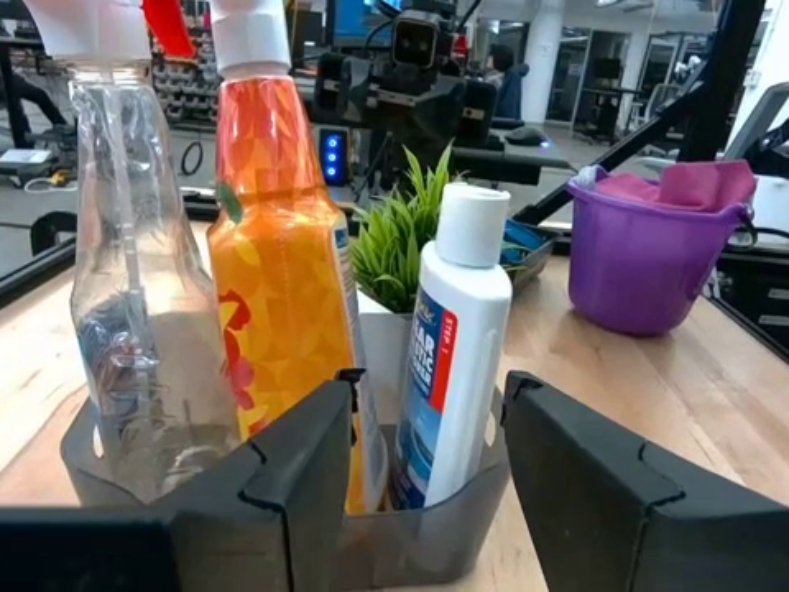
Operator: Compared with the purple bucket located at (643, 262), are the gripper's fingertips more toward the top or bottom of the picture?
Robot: The gripper's fingertips are nearer the bottom of the picture than the purple bucket located at (643, 262).
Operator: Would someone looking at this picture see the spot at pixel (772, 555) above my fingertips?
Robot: No.
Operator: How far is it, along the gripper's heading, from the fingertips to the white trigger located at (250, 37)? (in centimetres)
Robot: Counting only the direction the gripper points, the white trigger located at (250, 37) is ahead of the jaw tips by 15.3 cm.
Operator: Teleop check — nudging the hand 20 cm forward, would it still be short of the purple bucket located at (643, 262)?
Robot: yes
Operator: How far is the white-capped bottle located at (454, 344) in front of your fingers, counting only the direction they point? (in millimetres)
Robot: Along the gripper's pointing direction, the white-capped bottle located at (454, 344) lies ahead of the fingertips by 95 mm.
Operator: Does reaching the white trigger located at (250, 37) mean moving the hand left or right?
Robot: To grasp the white trigger located at (250, 37), the jaws have to slide left.
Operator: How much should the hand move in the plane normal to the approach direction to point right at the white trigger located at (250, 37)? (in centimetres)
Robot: Aligning the claw with the white trigger located at (250, 37) in the gripper frame takes 6.7 cm left and 8.4 cm up.
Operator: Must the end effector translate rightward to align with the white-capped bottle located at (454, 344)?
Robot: yes
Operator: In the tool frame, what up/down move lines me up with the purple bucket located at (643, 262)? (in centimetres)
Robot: The up/down move of the end effector in its own frame that lines it up with the purple bucket located at (643, 262) is 7.5 cm down.
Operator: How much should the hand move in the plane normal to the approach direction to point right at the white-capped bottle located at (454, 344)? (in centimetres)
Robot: To center the white-capped bottle located at (454, 344) on the tool axis, the gripper moves 1.7 cm right and 3.2 cm down.
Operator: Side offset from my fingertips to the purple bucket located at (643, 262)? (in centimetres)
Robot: Measured sideways from the fingers, the position of the purple bucket located at (643, 262) is 22.3 cm right.
